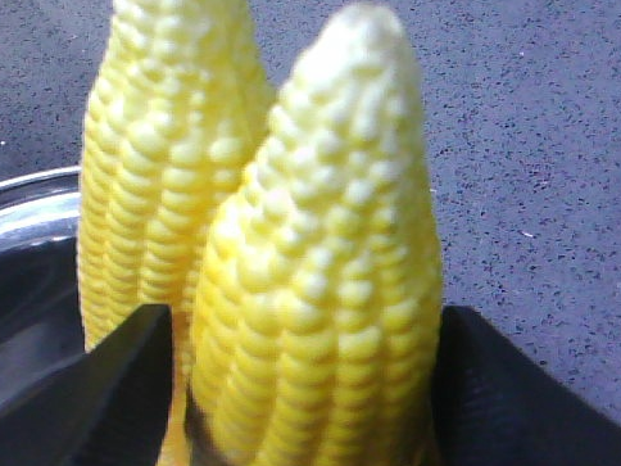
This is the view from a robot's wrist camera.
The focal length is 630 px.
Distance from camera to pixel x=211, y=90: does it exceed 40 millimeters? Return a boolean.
True
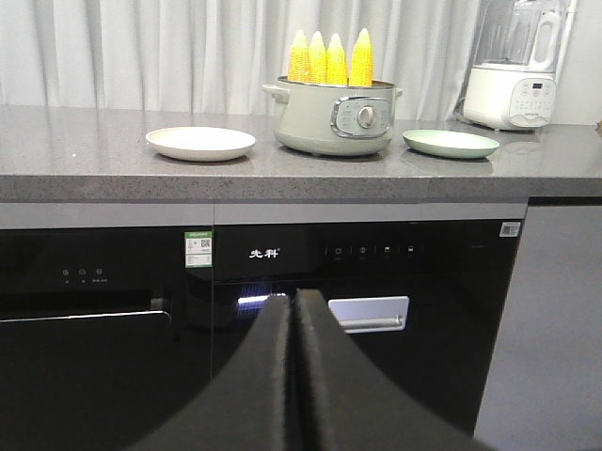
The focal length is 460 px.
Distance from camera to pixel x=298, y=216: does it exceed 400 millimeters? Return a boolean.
True
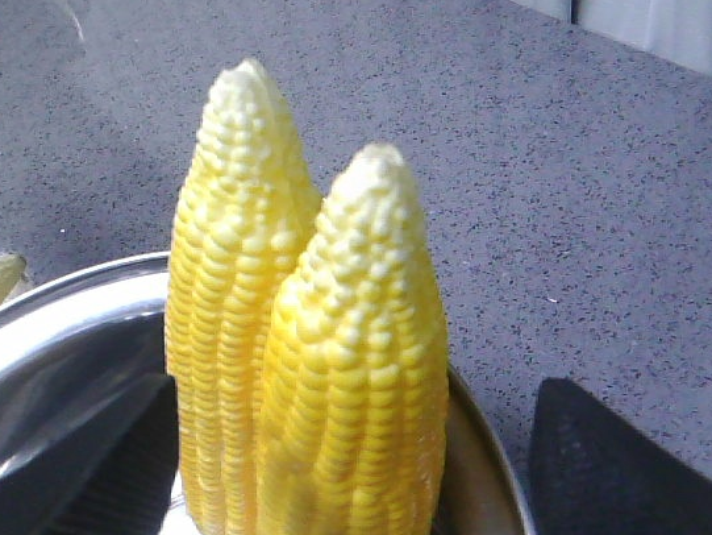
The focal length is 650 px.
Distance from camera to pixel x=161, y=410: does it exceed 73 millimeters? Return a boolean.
True
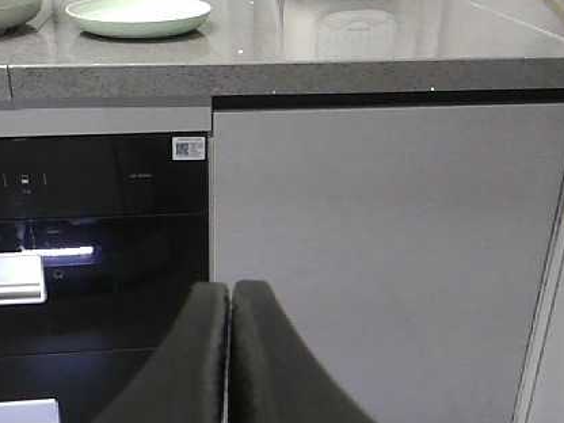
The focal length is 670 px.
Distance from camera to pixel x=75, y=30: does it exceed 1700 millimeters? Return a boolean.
False
